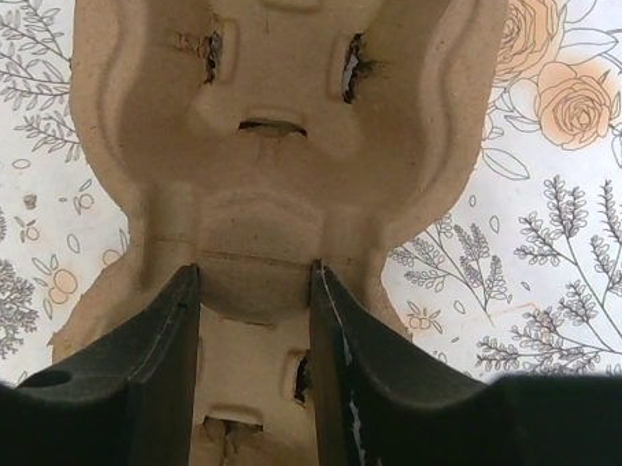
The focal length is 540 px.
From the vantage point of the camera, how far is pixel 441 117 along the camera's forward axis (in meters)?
0.138

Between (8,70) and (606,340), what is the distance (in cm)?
26.4

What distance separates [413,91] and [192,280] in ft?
0.242

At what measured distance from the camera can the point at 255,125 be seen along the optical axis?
174mm

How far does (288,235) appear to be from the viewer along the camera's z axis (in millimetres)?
144

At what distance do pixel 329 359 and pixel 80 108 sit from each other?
0.284 ft

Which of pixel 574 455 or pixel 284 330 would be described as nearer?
pixel 574 455

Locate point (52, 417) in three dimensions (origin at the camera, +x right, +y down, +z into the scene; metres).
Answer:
(-0.022, 0.015, 0.044)

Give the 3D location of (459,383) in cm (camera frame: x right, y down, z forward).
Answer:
(2.0, 2.0, 7.6)

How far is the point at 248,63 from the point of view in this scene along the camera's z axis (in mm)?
168

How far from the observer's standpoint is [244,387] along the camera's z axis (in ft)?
0.562

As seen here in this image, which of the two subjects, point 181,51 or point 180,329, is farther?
point 181,51

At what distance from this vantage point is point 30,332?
229mm

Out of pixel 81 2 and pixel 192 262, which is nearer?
pixel 81 2

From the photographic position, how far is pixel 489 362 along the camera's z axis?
235 mm

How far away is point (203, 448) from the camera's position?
17.7 cm

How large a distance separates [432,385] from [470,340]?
16.9cm

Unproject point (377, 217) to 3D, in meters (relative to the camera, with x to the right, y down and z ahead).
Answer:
(0.017, -0.004, 0.145)

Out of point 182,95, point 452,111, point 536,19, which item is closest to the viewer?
point 452,111

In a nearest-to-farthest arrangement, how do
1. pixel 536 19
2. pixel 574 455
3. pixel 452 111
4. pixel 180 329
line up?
pixel 574 455 → pixel 180 329 → pixel 452 111 → pixel 536 19

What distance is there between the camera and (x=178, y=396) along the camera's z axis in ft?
0.351

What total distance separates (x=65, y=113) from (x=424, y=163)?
5.63 inches

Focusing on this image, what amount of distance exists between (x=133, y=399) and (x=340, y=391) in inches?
1.56
